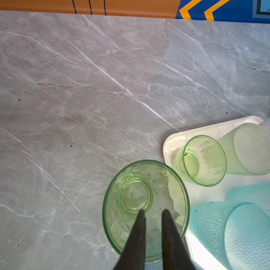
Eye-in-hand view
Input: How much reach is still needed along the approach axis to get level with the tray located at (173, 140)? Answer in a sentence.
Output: The approach-axis offset between the TCP and the tray located at (173, 140) is 21.1 cm.
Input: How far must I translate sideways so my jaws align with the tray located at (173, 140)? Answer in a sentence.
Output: To be in line with the tray located at (173, 140), the fingertips should slide 4.3 cm to the right.
